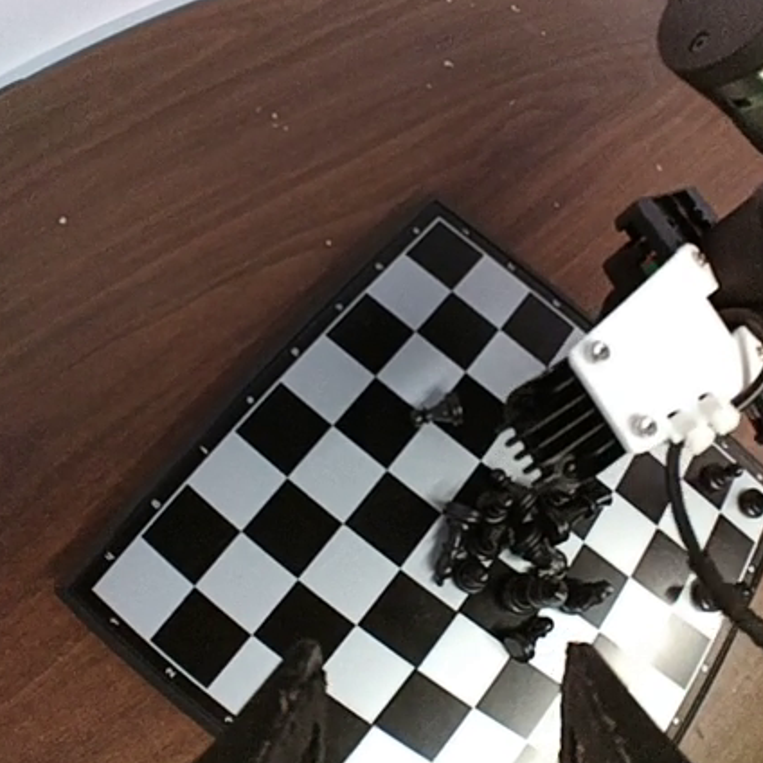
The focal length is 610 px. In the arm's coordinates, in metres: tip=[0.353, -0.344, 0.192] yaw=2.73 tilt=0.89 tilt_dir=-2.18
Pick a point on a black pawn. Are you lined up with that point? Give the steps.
Black pawn: pixel (520, 641)
Spot straight below the gripper: (353, 640)
Error right in the image ~ 0.072 m
Error up in the image ~ 0.000 m
Image right, in the arm's axes = (cos(yaw), sin(yaw)) = (cos(2.73), sin(2.73)) = (-0.916, 0.400)
Image up, in the arm's axes = (-sin(yaw), cos(yaw)) = (-0.400, -0.916)
Move = error right * image right + error up * image up = 0.072 * (-0.916, 0.400) + 0.000 * (-0.400, -0.916) = (-0.066, 0.029) m
New position = tip + move = (0.353, -0.344) + (-0.066, 0.029) = (0.287, -0.315) m
Length of the move = sqrt((-0.066)**2 + 0.029**2) = 0.072 m
Lined up (within 0.02 m)? 0.072 >= 0.02, so no
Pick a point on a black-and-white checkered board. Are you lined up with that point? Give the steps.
Black-and-white checkered board: pixel (292, 528)
Spot straight below the gripper: (353, 640)
Error right in the image ~ -0.029 m
Error up in the image ~ 0.046 m
Image right, in the arm's axes = (cos(yaw), sin(yaw)) = (cos(2.73), sin(2.73)) = (-0.916, 0.400)
Image up, in the arm's axes = (-sin(yaw), cos(yaw)) = (-0.400, -0.916)
Move = error right * image right + error up * image up = -0.029 * (-0.916, 0.400) + 0.046 * (-0.400, -0.916) = (0.008, -0.054) m
New position = tip + move = (0.353, -0.344) + (0.008, -0.054) = (0.361, -0.398) m
Length of the move = sqrt(0.008**2 + (-0.054)**2) = 0.055 m
Lined up (within 0.02 m)? 0.055 >= 0.02, so no
